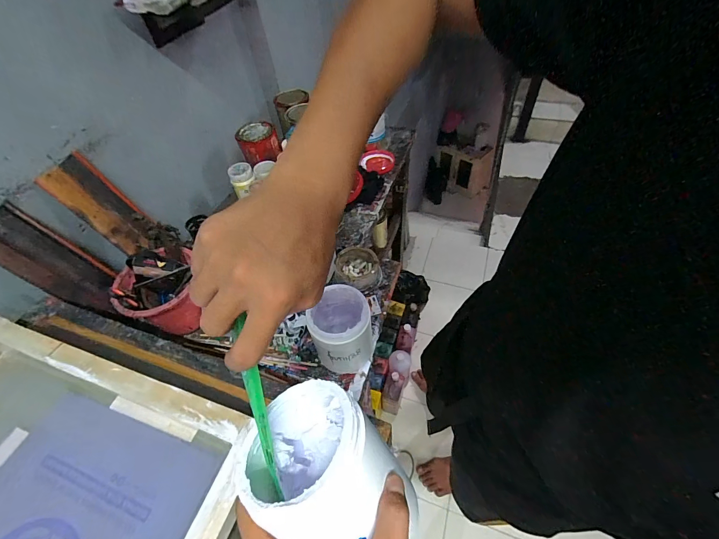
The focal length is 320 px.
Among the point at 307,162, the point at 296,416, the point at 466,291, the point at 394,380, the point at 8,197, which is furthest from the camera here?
the point at 466,291

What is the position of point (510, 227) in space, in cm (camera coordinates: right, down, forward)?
(82.7, -23.0, 175.7)

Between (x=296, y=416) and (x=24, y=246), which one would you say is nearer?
(x=296, y=416)

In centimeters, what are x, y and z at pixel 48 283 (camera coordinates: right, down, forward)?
(-55.0, 2.4, 57.0)

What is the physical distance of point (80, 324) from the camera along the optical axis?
49.4 centimetres

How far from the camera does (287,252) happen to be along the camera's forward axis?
19.8 centimetres

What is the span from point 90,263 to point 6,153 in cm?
21.3

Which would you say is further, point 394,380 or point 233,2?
point 394,380

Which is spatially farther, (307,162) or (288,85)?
(288,85)

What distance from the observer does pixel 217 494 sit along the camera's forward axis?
12.63 inches

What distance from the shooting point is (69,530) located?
335 millimetres

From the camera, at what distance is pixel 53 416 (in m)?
0.409

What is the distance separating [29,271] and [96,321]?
186mm

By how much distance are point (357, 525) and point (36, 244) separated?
696mm

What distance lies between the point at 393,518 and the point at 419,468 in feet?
3.583

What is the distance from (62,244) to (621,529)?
882 mm

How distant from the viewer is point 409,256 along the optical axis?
1.740m

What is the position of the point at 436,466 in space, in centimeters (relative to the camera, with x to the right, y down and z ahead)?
(26.9, 68.7, 112.1)

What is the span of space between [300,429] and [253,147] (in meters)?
0.799

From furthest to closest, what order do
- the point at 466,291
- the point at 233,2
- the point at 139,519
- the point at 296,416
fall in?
the point at 466,291, the point at 233,2, the point at 139,519, the point at 296,416

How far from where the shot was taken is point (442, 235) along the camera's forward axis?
1.889 metres

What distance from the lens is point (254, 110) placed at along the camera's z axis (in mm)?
1075

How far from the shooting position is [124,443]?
1.263ft
